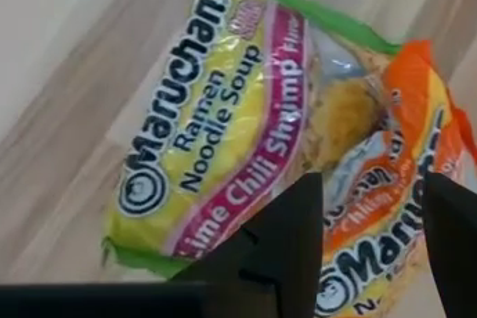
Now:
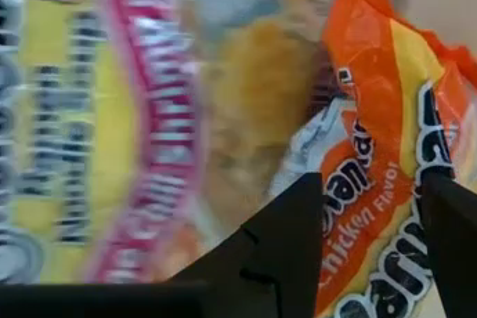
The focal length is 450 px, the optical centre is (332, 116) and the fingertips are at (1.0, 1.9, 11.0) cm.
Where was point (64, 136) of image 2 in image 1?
[213, 116]
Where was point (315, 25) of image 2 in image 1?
[382, 92]
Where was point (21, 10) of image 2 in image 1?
[217, 35]
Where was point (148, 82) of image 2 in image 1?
[279, 97]
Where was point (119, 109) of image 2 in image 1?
[253, 109]
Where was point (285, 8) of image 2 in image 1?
[368, 77]
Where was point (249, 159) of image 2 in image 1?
[319, 166]
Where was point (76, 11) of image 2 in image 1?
[247, 44]
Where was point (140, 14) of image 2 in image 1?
[285, 55]
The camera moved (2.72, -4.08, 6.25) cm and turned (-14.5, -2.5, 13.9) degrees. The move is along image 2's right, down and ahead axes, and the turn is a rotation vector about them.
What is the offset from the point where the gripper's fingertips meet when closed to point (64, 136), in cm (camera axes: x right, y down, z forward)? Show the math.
Match in image 1: (213, 116)
Lens distortion: small
Corrected for the turn = (213, 116) rotated by (14.5, 2.5, -13.9) degrees = (221, 29)
Disparity in x = 221 − 64 = 157 px
Pixels from centre = 221 − 332 = -111 px
Depth = (focal length × move right − pixels from centre × move ahead) ÷ disparity = (450 × 2.72 − (-111) × 6.25) ÷ 157 = (1224 − (-693.75)) ÷ 157 = 1917.75 ÷ 157 = 12.2 cm
Right of the camera = (x − centre x) × depth ÷ focal length = (64 − 332) × 12.2 ÷ 450 = -7.3 cm
Down from the camera = (y − centre y) × depth ÷ focal length = (136 − 116) × 12.2 ÷ 450 = 0.5 cm
Offset = (right, down, depth) − fingertips = (-7.3, 0.5, 12.2) − (1.0, 1.9, 11.0) = (-8.3, -1.4, 1.2) cm
Between the fingers? no
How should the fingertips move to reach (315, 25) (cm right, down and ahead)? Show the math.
Match in image 1: (382, 92)
Lens distortion: small
Corrected for the turn = (382, 92) rotated by (14.5, 2.5, -13.9) degrees = (383, -40)
Disparity in x = 383 − 315 = 68 px
Pixels from centre = 383 − 332 = 51 px
Depth = (focal length × move right − pixels from centre × move ahead) ÷ disparity = (450 × 2.72 − 51 × 6.25) ÷ 68 = (1224 − 318.75) ÷ 68 = 905.25 ÷ 68 = 13.3 cm
Right of the camera = (x − centre x) × depth ÷ focal length = (315 − 332) × 13.3 ÷ 450 = -0.5 cm
Down from the camera = (y − centre y) × depth ÷ focal length = (25 − 116) × 13.3 ÷ 450 = -2.7 cm
Offset = (right, down, depth) − fingertips = (-0.5, -2.7, 13.3) − (1.0, 1.9, 11.0) = (-1.5, -4.6, 2.3) cm
Between the fingers? no
